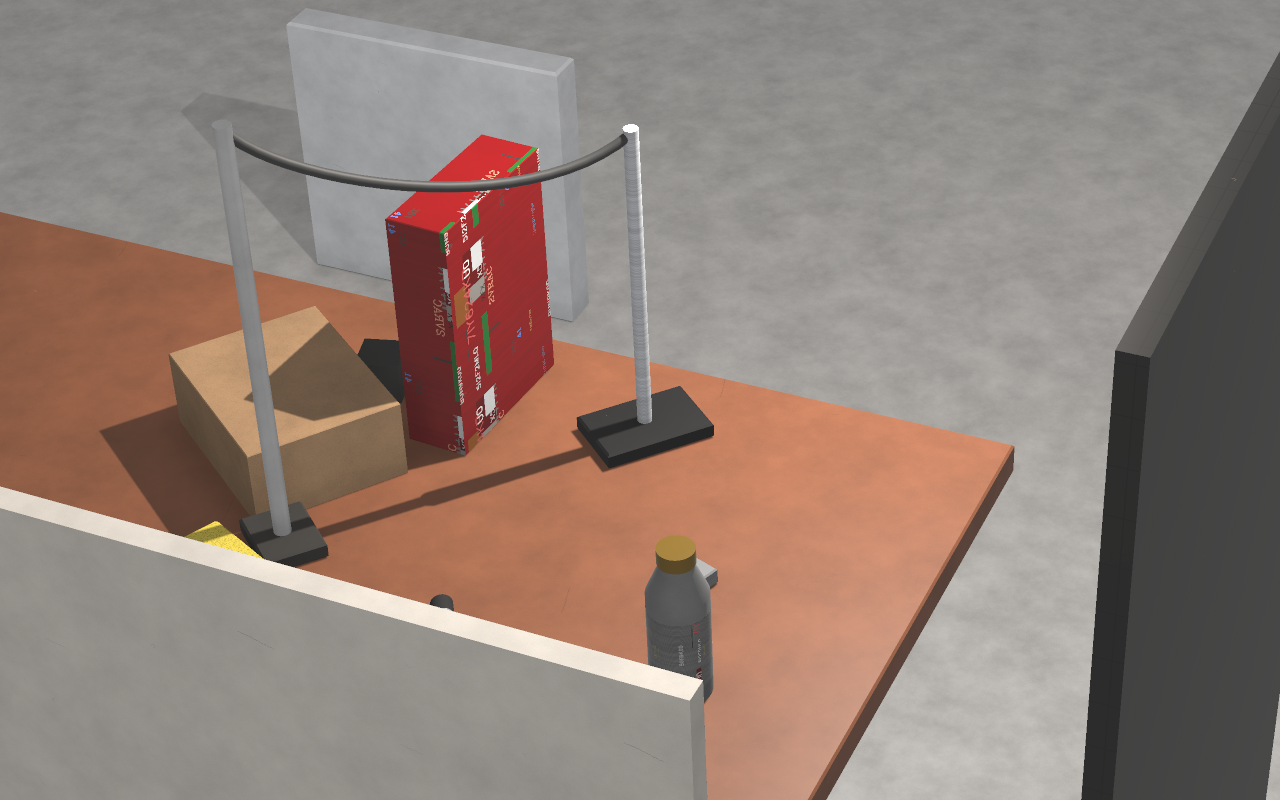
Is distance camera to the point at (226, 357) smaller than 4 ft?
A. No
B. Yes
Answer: A.
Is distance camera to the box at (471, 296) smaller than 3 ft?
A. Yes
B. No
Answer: B.
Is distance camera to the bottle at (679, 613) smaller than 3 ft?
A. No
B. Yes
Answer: A.
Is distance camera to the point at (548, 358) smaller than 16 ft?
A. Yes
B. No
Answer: A.
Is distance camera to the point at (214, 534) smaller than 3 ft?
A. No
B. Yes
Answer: A.
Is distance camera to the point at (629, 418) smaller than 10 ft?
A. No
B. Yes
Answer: B.
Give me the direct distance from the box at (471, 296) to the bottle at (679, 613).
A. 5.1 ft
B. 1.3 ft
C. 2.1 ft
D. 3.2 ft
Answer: B.
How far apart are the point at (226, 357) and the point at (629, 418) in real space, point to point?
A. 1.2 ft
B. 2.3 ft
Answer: A.
